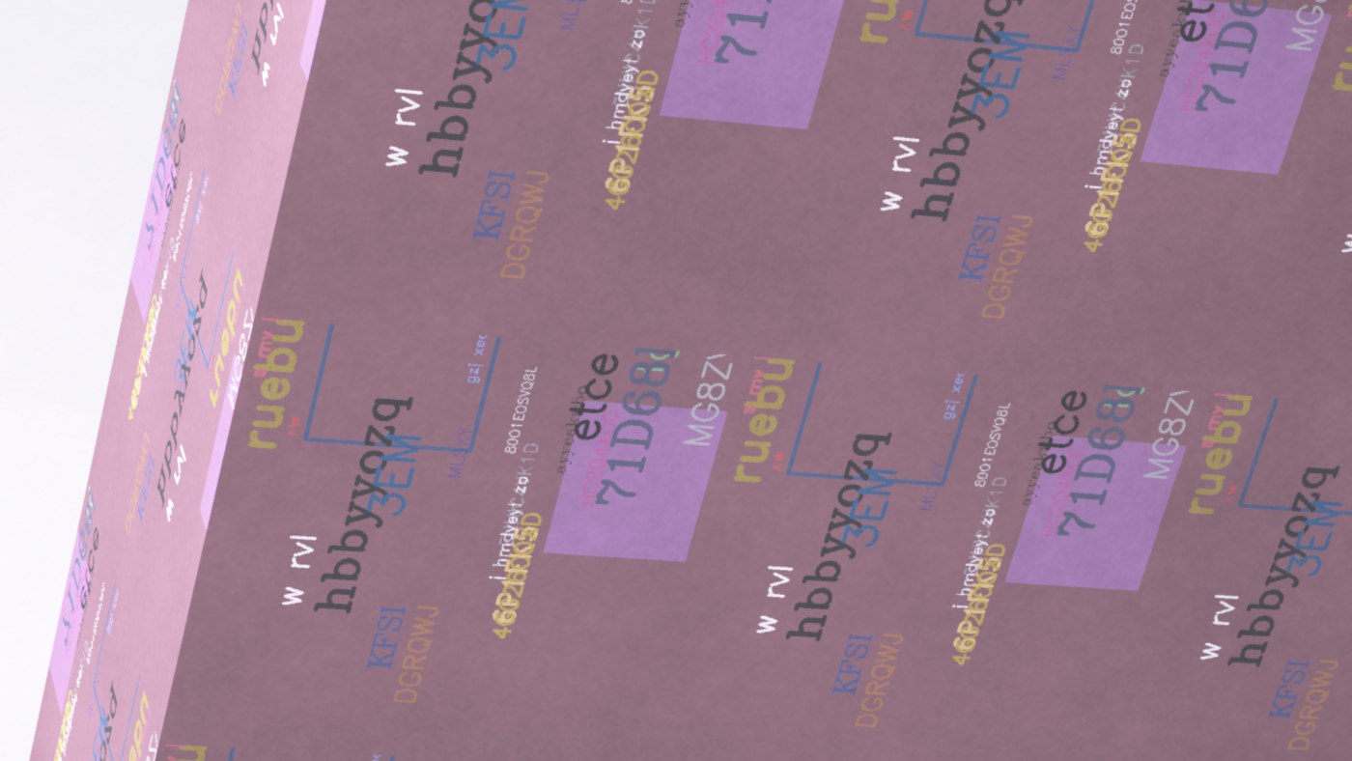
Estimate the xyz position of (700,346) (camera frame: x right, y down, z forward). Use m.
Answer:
(0.003, -0.004, 0.597)

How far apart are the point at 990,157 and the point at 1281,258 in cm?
4.4

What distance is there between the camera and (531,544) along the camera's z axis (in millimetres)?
607

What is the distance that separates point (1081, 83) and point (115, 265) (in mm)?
316

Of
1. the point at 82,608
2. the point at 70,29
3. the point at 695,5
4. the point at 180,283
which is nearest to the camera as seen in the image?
the point at 695,5

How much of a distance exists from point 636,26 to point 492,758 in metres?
0.105

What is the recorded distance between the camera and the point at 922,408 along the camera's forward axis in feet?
2.003

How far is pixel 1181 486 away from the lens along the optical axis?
2.058ft

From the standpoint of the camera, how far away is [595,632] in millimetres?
617

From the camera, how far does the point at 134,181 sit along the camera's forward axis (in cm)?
89.7

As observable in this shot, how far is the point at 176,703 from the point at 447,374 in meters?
0.056

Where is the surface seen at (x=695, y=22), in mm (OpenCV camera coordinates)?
(2, -42, 572)

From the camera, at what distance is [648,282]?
590mm

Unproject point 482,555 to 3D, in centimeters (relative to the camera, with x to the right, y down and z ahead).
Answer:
(-2.4, 2.2, 60.6)

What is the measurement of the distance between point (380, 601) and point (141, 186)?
0.303 meters

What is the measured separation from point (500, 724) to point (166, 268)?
0.072m

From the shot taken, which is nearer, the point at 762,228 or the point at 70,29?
the point at 762,228

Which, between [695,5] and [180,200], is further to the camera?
[180,200]

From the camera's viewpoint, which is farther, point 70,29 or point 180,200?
point 70,29

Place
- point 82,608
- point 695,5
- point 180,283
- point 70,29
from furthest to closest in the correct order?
point 70,29 → point 82,608 → point 180,283 → point 695,5

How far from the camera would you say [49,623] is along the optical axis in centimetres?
76.6

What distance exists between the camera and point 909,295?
1.971 feet

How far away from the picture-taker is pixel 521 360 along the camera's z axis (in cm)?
59.2
